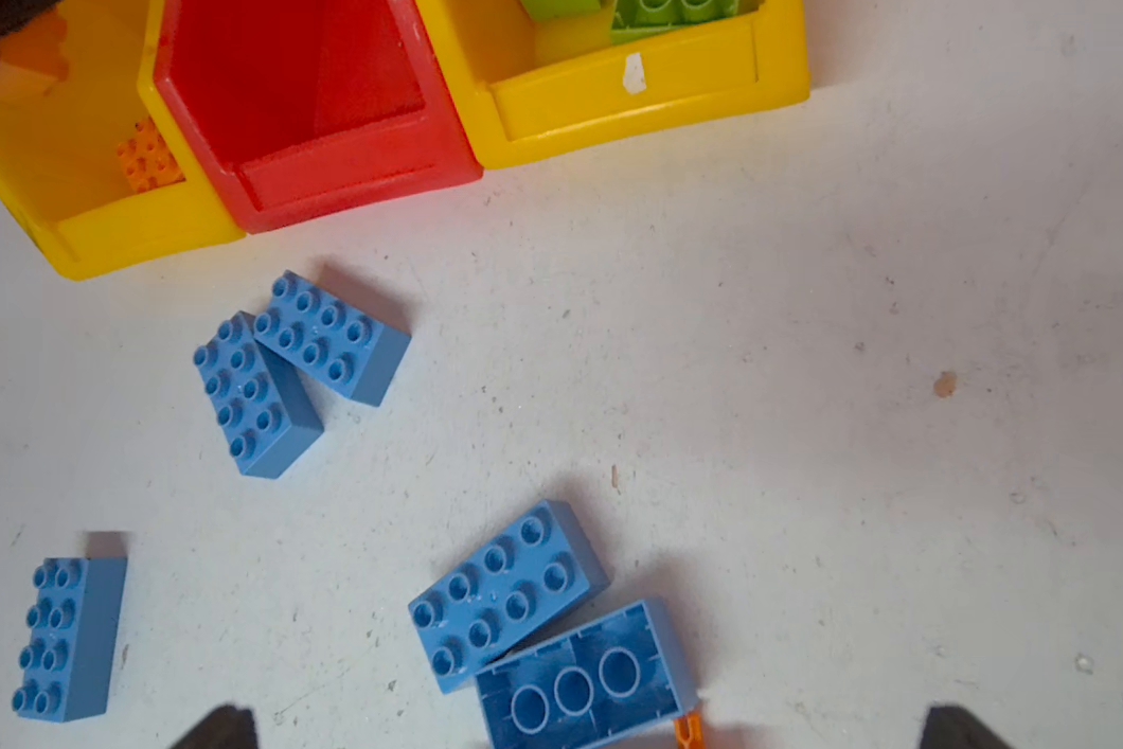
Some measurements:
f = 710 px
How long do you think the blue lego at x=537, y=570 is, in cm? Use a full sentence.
In the real world, the longest dimension of the blue lego at x=537, y=570 is about 6.7 cm.
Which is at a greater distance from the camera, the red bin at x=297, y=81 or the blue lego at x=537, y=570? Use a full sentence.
Seen from the camera, of the red bin at x=297, y=81 and the blue lego at x=537, y=570 the further one is the red bin.
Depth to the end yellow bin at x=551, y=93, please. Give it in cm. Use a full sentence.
The camera sees the end yellow bin at x=551, y=93 at a depth of 25.3 cm.
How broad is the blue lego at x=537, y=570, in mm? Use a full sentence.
The physical width of the blue lego at x=537, y=570 comes out to 31 mm.
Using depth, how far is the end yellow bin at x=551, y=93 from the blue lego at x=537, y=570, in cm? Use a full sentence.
The blue lego at x=537, y=570 lies at a distance from the end yellow bin at x=551, y=93 of about 15.4 cm.
